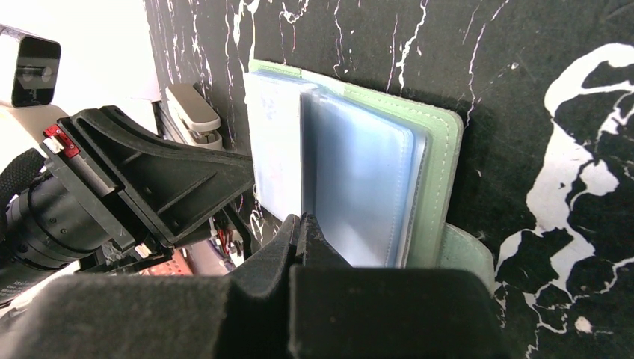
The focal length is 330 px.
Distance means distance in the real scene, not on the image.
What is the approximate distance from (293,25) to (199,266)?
2.082 ft

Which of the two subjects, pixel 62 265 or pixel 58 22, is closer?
pixel 62 265

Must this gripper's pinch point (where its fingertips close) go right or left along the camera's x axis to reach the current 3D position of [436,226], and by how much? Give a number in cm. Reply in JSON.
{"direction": "right", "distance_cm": 5.0}

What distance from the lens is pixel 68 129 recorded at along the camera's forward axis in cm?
18.8

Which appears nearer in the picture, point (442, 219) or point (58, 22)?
point (442, 219)

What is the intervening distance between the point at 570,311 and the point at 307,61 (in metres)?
0.149

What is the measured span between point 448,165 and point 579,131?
0.035m

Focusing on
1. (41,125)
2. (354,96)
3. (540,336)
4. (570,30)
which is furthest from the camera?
(41,125)

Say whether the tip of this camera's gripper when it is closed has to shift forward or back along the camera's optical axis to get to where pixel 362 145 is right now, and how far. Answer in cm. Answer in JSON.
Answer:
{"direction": "back", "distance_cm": 1.8}

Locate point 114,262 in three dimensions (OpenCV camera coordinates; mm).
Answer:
(-207, 81, 327)

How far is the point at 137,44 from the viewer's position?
54.4 centimetres

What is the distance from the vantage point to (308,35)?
0.163 metres

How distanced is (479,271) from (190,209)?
0.628ft

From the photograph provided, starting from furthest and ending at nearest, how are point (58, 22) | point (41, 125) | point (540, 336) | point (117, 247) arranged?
point (58, 22) → point (117, 247) → point (41, 125) → point (540, 336)

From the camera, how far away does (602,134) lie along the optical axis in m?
0.077

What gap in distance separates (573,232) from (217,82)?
0.926 feet

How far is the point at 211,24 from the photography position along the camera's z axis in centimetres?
26.8

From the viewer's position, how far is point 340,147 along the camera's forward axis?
0.145 metres

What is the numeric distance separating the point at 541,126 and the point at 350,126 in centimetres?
6.8

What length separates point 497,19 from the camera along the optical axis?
0.089 metres

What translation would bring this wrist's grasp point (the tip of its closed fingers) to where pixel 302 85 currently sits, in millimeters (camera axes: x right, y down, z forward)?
(1, -64, 6)

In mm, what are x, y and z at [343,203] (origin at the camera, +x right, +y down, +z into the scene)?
(12, 10, 156)

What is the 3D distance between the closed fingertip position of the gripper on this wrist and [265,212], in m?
0.135

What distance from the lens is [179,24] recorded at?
35.1cm

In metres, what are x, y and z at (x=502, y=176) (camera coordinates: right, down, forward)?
(0.057, -0.002, 0.100)

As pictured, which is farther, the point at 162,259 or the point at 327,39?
the point at 162,259

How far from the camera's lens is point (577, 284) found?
0.295 ft
